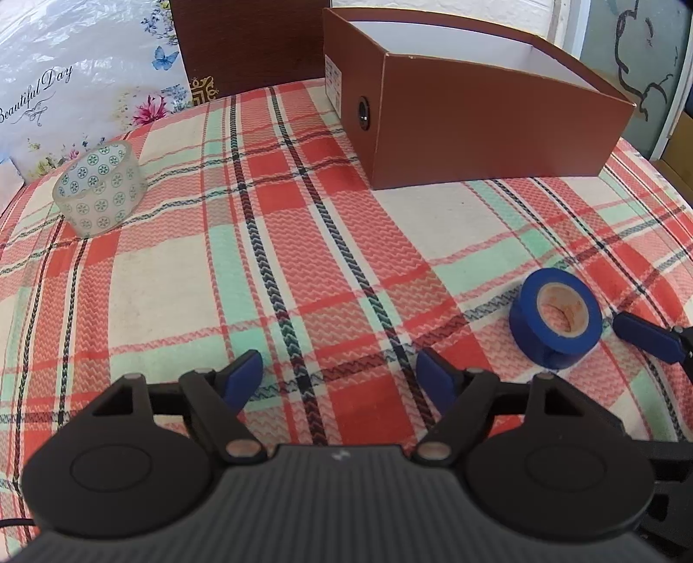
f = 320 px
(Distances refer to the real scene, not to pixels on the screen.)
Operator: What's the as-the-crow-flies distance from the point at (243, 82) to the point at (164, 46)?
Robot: Around 128 mm.
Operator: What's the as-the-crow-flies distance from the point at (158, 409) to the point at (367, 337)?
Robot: Around 108 mm.
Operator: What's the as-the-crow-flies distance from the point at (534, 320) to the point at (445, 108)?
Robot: Around 140 mm.
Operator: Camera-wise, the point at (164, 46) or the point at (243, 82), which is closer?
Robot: The point at (164, 46).
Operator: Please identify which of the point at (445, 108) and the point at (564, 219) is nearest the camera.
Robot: The point at (445, 108).
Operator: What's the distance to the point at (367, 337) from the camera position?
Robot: Around 164 mm.
